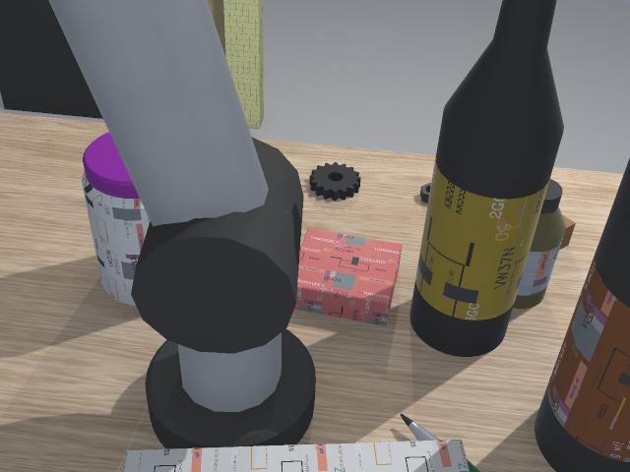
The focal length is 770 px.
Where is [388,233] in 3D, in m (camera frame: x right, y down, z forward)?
(0.066, -0.002, 0.689)

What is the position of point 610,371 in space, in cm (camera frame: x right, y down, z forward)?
(16.7, 7.6, 43.3)

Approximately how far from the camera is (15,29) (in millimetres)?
2286

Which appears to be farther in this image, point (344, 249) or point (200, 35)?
point (344, 249)

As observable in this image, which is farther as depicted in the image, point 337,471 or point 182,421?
point 182,421

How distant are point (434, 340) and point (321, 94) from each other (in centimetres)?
212.0

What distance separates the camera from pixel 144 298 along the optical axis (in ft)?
1.336

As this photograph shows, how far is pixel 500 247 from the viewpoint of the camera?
0.510 metres

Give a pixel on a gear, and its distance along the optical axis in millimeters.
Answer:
(335,181), 729 millimeters

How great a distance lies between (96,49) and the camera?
333 millimetres

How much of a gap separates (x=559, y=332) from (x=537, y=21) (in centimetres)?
26.9

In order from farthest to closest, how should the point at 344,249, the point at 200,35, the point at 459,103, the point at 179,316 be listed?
1. the point at 344,249
2. the point at 459,103
3. the point at 179,316
4. the point at 200,35

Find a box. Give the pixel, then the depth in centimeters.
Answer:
(346, 276), 60.5 centimeters

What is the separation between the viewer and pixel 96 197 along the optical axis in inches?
21.41

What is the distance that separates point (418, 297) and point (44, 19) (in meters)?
2.007

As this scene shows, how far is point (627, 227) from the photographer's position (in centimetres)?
39.2

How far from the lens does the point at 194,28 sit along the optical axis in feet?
1.122

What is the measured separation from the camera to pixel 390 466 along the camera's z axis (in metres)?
0.427

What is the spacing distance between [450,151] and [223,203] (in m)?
0.167
